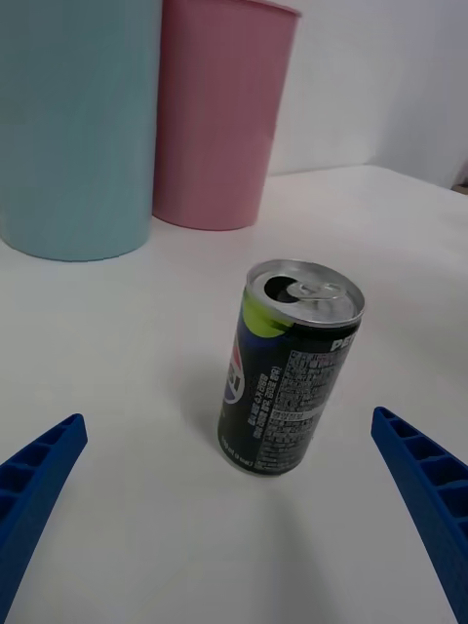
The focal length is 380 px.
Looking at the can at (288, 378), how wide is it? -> My estimate is 4.9 centimetres.
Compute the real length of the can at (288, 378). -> I'd say 11.2 centimetres.
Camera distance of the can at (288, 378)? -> Approximately 16.2 centimetres.
